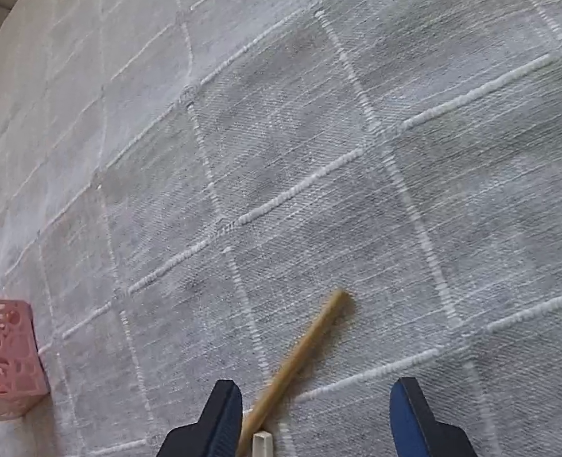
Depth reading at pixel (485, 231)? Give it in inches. 4.3 in.
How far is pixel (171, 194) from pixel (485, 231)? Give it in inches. 5.1 in.
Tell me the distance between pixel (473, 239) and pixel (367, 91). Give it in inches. 2.5 in.
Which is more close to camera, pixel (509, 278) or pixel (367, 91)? Pixel (509, 278).
